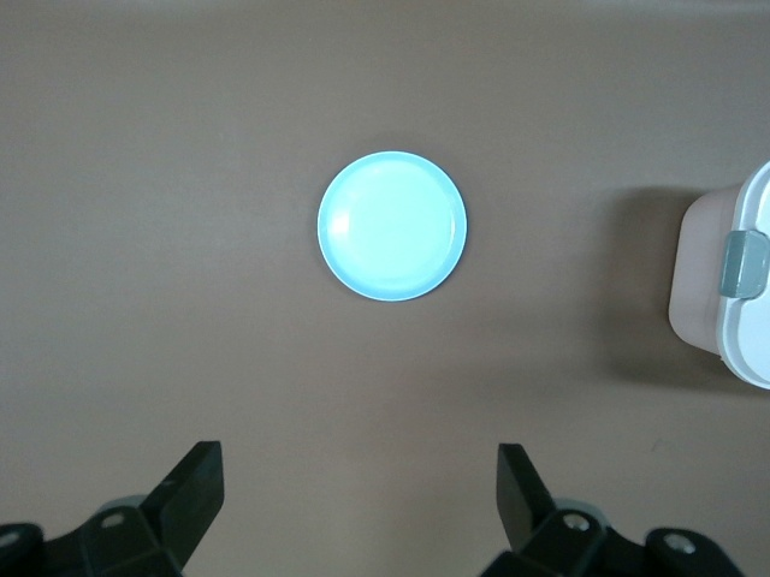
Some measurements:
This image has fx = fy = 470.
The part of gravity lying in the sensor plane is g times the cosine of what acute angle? About 86°.
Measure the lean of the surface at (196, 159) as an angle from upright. About 90°.
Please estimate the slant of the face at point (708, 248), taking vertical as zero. About 9°.
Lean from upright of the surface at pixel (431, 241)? About 88°.
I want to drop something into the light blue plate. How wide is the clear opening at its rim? About 0.17 m.
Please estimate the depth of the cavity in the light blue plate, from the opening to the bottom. About 0.01 m.
